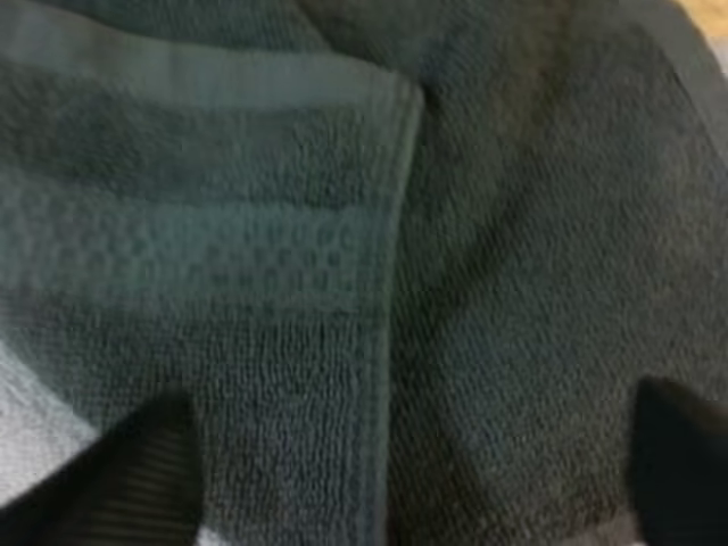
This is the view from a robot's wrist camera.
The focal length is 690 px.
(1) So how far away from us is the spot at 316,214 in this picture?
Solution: about 0.162m
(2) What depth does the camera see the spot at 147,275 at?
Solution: about 0.156m
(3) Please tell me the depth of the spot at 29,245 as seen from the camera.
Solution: about 0.157m
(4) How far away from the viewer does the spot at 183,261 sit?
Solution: about 0.157m
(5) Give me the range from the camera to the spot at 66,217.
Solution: about 0.160m
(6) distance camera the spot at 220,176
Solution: about 0.166m
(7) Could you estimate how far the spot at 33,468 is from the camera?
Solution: about 0.151m
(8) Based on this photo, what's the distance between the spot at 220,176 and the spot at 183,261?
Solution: about 0.023m
